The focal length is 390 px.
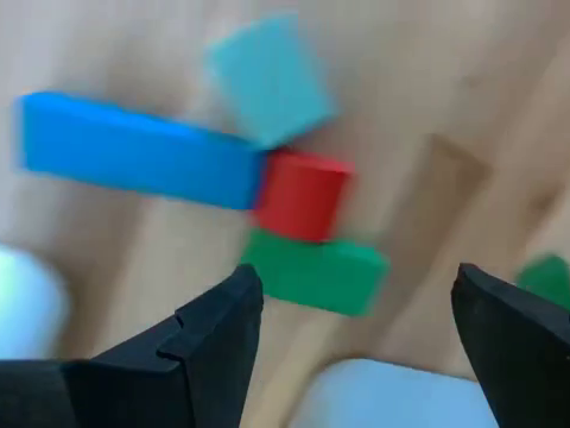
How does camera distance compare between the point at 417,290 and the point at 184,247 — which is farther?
the point at 417,290

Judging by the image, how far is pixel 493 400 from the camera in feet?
0.262

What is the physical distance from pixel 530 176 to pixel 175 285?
169 millimetres

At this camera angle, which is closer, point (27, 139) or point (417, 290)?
point (27, 139)

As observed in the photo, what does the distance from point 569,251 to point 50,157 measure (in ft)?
0.777

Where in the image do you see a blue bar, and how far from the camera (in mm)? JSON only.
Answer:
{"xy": [132, 151], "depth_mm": 133}

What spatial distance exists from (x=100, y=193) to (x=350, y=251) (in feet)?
0.328

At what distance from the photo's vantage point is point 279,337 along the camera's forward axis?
188mm

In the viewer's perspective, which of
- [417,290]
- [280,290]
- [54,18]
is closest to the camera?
[54,18]

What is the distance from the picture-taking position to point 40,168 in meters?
0.132

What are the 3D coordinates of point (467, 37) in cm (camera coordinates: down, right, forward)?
(-6.8, 7.0, 14.2)

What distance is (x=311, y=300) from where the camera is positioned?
0.165m

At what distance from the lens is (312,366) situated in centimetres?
19.8

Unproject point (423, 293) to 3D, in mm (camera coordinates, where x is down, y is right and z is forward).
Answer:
(40, 70, 189)

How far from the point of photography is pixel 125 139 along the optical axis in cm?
13.1

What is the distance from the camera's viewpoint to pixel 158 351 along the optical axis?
0.062 meters

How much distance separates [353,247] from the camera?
16.2 cm

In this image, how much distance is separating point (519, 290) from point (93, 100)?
5.61 inches
